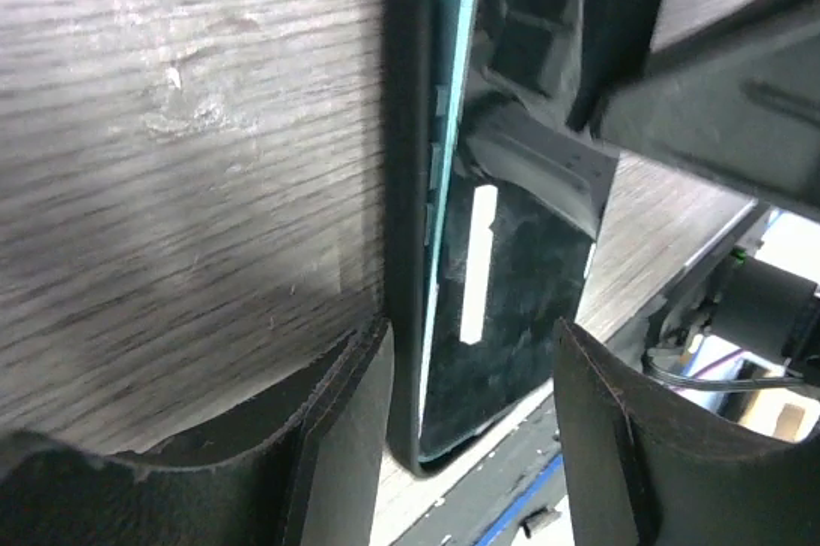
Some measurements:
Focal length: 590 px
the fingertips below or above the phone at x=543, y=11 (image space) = below
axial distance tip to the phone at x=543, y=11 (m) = 0.04
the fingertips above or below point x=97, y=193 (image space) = below
